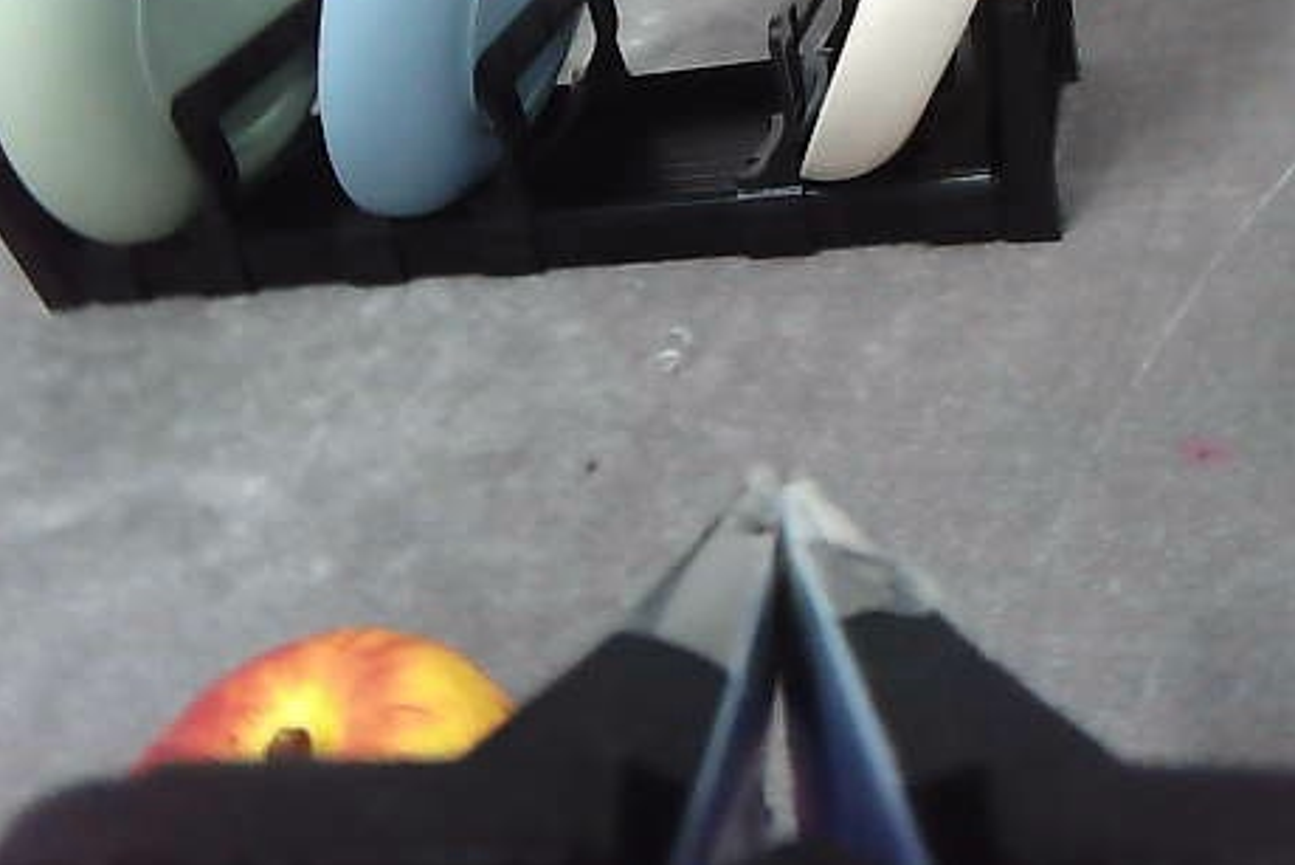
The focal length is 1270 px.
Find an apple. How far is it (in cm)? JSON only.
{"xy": [325, 705], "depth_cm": 21.3}
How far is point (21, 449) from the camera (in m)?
0.426
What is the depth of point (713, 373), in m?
0.371
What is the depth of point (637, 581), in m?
0.308
